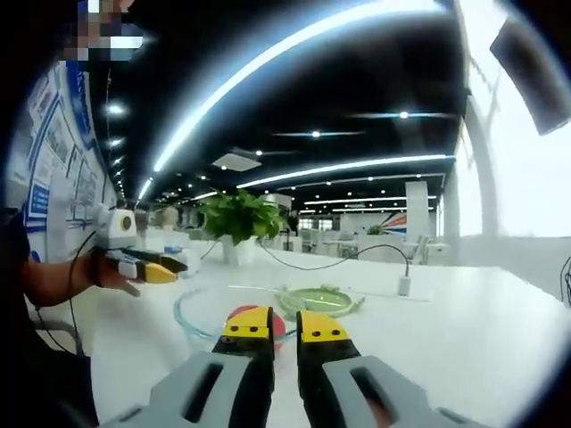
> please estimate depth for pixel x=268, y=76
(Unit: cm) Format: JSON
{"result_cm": 202}
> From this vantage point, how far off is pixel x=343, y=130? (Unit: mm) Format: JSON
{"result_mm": 3149}
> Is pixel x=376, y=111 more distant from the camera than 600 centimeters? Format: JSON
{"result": false}
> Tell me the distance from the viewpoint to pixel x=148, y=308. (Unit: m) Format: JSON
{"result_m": 0.24}
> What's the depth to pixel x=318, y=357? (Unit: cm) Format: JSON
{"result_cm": 6}
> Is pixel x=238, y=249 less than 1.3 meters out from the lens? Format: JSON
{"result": true}
